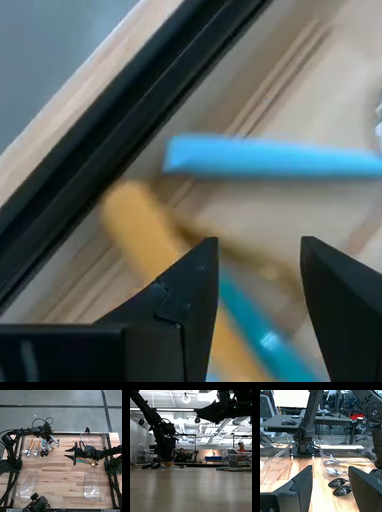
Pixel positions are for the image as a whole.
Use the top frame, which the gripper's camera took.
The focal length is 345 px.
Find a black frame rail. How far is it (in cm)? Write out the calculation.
Position in the image: (102, 159)
Edges: (60, 139), (110, 183)
Size in pixels = √((110 - 60)² + (183 - 139)²) = 67 px
Actual size ≈ 2.4 cm
Distance = focal length · actual size / size in pixels = 345 · 2.4 / 67 = 12.4 cm
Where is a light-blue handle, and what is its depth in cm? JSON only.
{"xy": [255, 325], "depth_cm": 12.9}
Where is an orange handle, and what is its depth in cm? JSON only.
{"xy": [142, 222], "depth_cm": 12.7}
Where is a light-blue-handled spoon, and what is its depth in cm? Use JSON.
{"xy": [282, 159], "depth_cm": 13.2}
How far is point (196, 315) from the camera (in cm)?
6.8
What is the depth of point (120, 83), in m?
0.125
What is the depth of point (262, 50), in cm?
14.5
